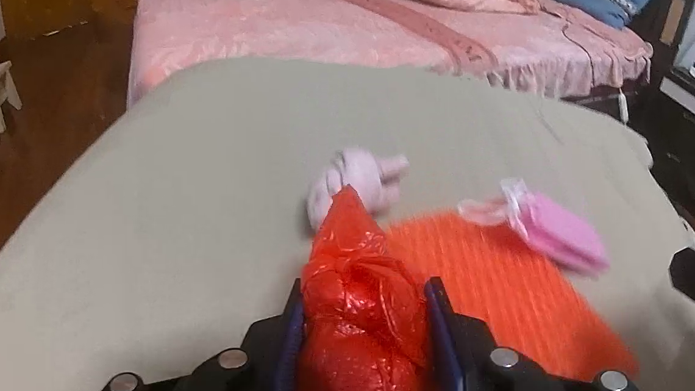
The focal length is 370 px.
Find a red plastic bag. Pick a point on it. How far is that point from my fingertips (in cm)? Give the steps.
Where the fingertips would meet: pixel (366, 288), depth ≈ 13.1 cm
Red plastic bag: pixel (365, 371), depth ≈ 8.8 cm
Forward = object depth - fingertip depth = 8.8 - 13.1 = -4.3 cm
Right of the fingertips ≈ 0.0 cm
Down from the fingertips ≈ 1.1 cm
Distance = √(forward² + right² + down²) = √((-4.3)² + 0.0² + 1.1²) = 4.4 cm
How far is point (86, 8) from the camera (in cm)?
224.9
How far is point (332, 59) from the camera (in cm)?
60.9
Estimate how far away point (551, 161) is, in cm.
31.1
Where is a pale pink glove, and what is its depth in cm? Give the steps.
Pixel: (355, 168)
Edges: (308, 195), (407, 168)
Size in pixels = √((407 - 308)² + (195 - 168)²) = 103 px
Real size ≈ 6.0 cm
Depth = focal length × real size / size in pixels = 370 × 6.0 / 103 = 21.6 cm
